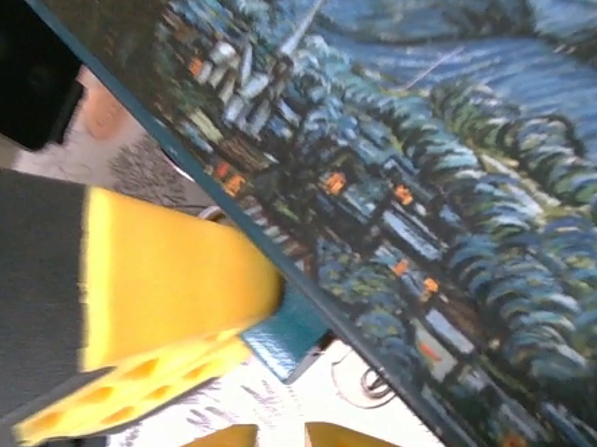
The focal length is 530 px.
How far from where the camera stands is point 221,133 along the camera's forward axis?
3.36 inches

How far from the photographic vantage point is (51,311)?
3.74 inches

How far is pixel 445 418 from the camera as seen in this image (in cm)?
6.2

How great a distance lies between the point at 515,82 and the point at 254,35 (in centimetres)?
4.1

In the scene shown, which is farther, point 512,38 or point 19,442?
point 19,442

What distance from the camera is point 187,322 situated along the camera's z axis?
96 mm

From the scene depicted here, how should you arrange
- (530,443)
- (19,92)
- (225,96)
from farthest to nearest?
(19,92) > (225,96) > (530,443)

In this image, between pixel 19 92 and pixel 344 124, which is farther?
pixel 19 92

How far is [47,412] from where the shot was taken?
0.316 ft

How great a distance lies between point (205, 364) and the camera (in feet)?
0.392

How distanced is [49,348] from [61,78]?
0.098 m

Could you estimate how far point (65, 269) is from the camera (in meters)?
0.097

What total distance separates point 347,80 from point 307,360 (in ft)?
0.187

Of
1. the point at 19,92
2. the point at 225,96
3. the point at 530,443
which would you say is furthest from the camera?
the point at 19,92

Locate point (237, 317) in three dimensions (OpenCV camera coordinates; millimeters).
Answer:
(-12, 18, 101)

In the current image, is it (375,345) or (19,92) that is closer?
(375,345)

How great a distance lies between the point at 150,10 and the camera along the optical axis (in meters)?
0.100

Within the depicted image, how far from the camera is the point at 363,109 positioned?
71mm

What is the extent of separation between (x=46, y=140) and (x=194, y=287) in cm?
9.3

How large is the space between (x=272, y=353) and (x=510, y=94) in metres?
0.066

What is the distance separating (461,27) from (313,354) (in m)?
0.066

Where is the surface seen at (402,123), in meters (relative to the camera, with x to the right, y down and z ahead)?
(0.013, -0.013, 0.068)

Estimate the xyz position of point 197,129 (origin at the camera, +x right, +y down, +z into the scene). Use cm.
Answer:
(-1.7, -1.6, 8.9)
